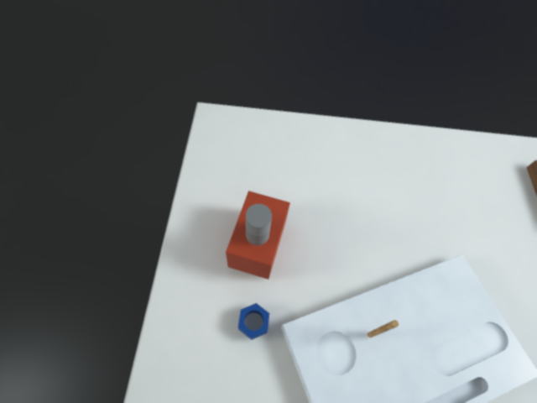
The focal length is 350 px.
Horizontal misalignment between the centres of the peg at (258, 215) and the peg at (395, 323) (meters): 0.126 meters
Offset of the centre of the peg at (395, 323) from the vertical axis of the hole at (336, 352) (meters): 0.034 meters
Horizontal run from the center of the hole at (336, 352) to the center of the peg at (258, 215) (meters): 0.115 meters
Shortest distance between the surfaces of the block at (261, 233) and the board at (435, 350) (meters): 0.044 meters
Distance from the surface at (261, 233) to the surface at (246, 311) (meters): 0.075 meters
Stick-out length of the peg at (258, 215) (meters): 0.039 meters
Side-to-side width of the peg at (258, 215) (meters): 0.020 meters
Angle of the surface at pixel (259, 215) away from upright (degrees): 90 deg
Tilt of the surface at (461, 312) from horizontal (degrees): 0 deg
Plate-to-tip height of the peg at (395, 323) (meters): 0.059 meters
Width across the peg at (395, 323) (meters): 0.005 meters
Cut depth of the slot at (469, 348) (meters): 0.004 meters
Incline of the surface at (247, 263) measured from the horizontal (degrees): 90 deg
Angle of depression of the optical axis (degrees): 62 deg
